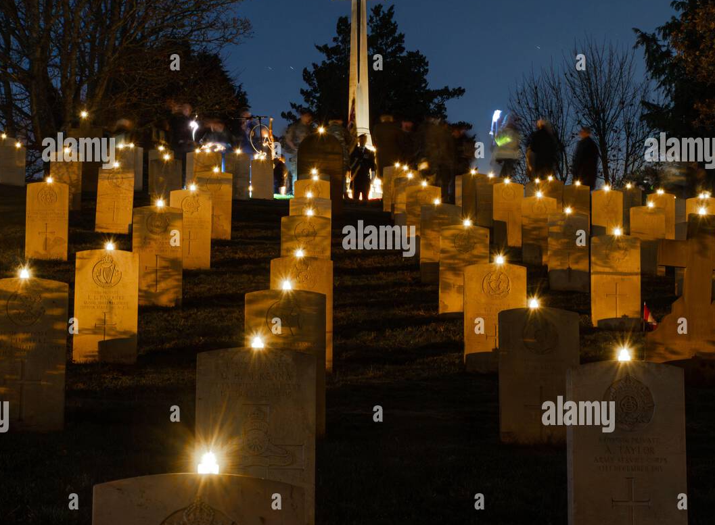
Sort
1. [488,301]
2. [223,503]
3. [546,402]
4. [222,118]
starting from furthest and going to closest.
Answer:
[222,118]
[488,301]
[546,402]
[223,503]

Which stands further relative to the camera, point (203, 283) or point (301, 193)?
point (301, 193)

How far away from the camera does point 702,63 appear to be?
21113mm

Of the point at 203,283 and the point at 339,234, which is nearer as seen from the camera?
the point at 203,283

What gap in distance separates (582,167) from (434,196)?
4195mm

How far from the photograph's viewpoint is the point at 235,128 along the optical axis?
1477 inches

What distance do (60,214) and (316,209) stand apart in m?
3.33

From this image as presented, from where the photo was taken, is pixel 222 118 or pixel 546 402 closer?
pixel 546 402

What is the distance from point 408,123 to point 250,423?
730 inches

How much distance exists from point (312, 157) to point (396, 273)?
610 centimetres

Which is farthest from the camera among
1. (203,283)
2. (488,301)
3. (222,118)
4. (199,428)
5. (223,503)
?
(222,118)

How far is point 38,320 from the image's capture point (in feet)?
25.1

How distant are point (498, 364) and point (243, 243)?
658cm

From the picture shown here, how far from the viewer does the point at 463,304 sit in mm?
10759

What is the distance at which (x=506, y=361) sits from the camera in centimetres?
749

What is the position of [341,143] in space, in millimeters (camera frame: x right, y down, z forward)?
(-303, -2229, 19762)

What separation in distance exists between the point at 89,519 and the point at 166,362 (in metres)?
4.28

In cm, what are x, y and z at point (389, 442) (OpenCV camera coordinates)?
(22, 123, 722)

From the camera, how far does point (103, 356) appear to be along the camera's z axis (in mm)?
9535

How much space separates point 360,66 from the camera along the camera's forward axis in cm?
2817

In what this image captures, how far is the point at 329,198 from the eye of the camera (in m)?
15.1

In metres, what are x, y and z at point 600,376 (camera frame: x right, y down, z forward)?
(1.27, 0.60, 5.49)

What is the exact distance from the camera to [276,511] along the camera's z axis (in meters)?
3.74
